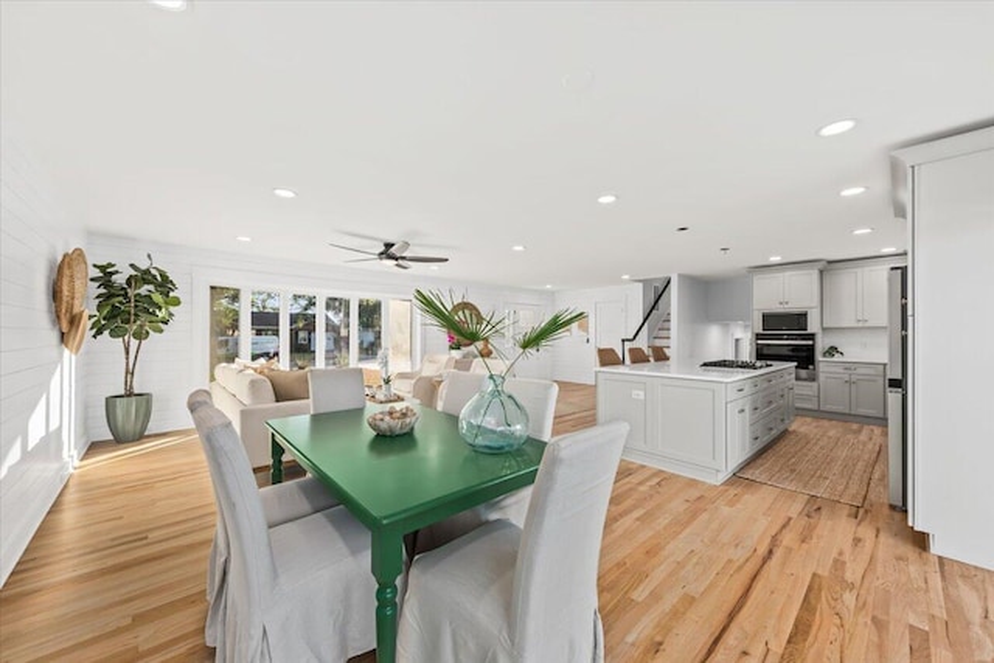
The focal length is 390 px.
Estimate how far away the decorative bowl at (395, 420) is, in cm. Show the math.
Edges: (366, 422), (418, 418)
Actual size ≈ 25.5 cm
Size in pixels = √((418 − 366)² + (422 − 418)²) = 52 px
Distance = focal length × actual size ÷ size in pixels = 390 × 25.5 ÷ 52 = 191.2 cm
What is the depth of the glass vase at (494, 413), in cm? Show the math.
Edges: (493, 374), (493, 453)
Actual size ≈ 34.2 cm
Size in pixels = 453 − 374 = 79 px
Distance = focal length × actual size ÷ size in pixels = 390 × 34.2 ÷ 79 = 168.8 cm
